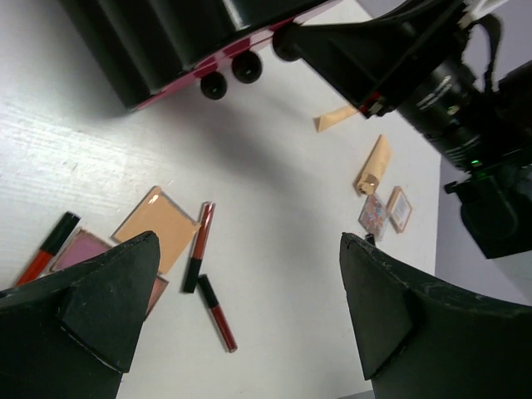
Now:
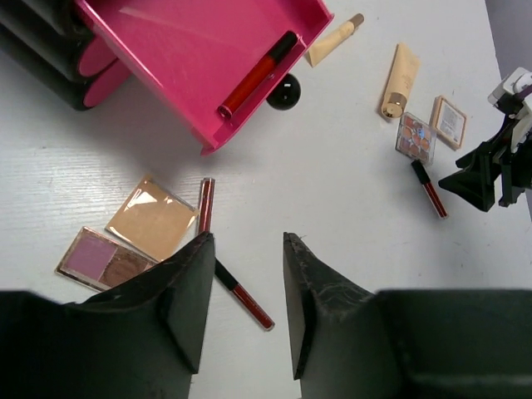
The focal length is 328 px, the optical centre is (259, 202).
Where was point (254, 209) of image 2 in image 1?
[243, 241]
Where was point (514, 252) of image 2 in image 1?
hidden
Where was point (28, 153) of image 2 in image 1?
[63, 132]
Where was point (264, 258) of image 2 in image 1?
[239, 288]
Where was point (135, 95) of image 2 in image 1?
[174, 108]
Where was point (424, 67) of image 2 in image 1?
[393, 159]
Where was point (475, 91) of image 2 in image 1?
[421, 189]
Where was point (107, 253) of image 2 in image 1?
hidden
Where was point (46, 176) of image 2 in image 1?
[73, 159]
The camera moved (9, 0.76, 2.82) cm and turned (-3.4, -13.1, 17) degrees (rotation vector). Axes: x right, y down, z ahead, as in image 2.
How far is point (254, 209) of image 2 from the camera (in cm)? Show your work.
Match in image 1: (243, 241)
Lens distortion: small
Without the rotation = (243, 241) rotated by (3.4, 13.1, -17) degrees = (327, 214)
Shift in x = 327 − 254 = 73 px
Pixels from centre = 327 − 259 = 68 px
Depth = (focal length × move right − pixels from centre × move ahead) / shift = (328 × 9 − 68 × 2.82) / 73 = (2952 − 191.76) / 73 = 2760.24 / 73 = 37.8 cm
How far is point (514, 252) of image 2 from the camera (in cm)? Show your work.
Match in image 1: hidden, so can't triangulate
Depth ≈ 58.6 cm
